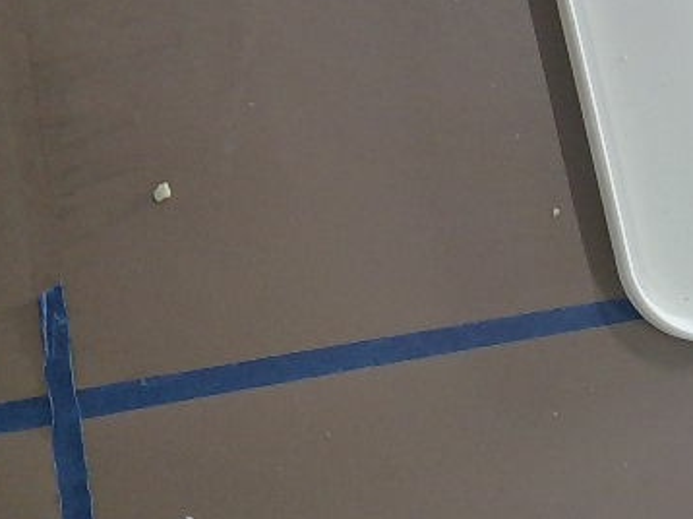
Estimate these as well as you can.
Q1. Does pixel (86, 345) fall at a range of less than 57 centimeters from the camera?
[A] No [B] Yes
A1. B

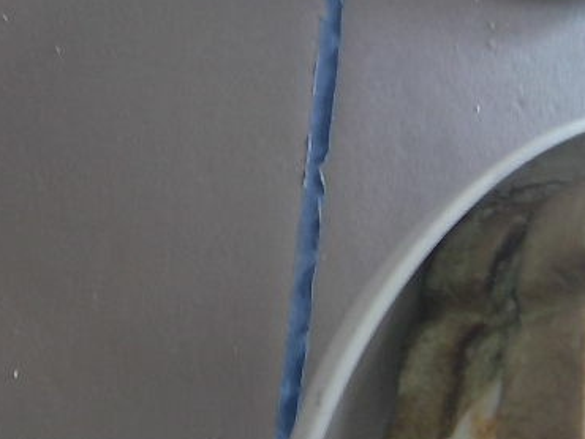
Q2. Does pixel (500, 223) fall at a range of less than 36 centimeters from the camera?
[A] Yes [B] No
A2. A

